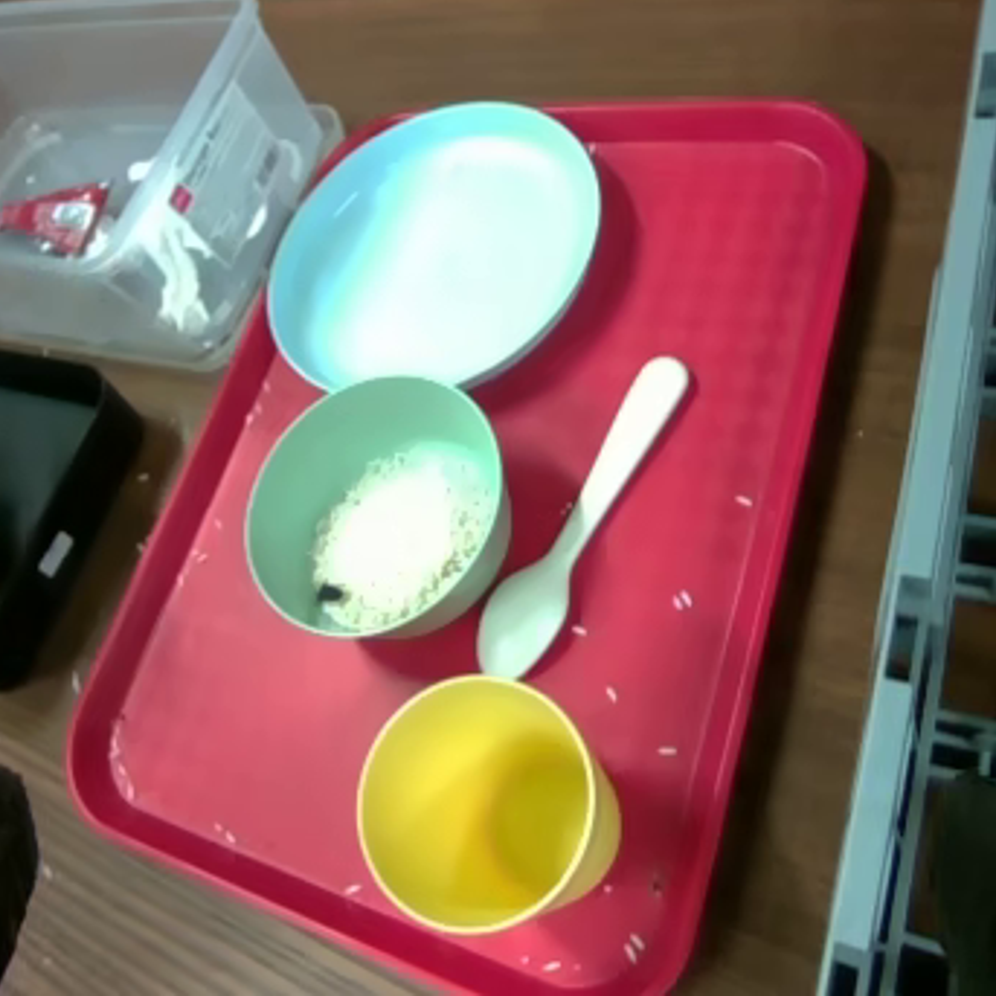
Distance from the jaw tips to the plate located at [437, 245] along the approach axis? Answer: Approx. 43.3 cm
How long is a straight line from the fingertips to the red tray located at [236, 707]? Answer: Approx. 35.9 cm
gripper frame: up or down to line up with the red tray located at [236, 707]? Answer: Down
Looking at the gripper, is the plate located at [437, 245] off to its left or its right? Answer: Left
